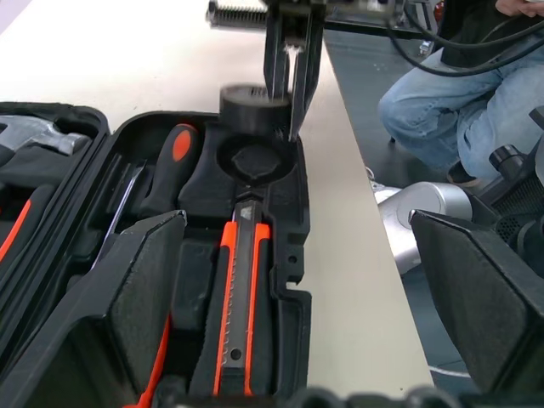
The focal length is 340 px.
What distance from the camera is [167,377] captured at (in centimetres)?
15.9

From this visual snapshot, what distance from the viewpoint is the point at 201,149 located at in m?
0.25

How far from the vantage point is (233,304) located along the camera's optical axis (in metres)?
0.18

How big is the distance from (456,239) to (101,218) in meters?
0.20

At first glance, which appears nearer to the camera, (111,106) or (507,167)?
(111,106)

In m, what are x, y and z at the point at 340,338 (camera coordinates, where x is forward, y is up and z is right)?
(0.188, -0.075, 0.038)

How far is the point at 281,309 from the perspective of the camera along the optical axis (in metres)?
0.17

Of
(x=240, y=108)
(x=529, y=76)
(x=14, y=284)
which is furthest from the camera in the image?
(x=529, y=76)

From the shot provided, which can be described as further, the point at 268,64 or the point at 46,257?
the point at 268,64

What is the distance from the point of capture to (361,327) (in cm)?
19.2

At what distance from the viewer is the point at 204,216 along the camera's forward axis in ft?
0.71

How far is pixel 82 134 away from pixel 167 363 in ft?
0.63

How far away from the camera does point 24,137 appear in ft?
0.81

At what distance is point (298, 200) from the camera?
0.709ft

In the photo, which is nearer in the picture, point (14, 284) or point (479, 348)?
point (479, 348)

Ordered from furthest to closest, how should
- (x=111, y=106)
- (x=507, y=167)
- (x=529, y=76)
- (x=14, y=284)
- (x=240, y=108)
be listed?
(x=529, y=76)
(x=507, y=167)
(x=111, y=106)
(x=240, y=108)
(x=14, y=284)

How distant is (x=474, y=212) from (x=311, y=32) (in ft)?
1.00

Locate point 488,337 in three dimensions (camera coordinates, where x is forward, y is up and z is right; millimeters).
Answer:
(68, -27, 44)

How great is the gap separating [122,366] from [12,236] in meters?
0.17

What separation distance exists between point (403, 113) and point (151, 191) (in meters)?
0.88

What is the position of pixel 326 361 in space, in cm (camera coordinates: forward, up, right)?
(18.1, -8.4, 2.9)

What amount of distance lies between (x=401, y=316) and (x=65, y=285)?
0.618ft

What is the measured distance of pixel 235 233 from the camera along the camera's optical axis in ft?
0.67
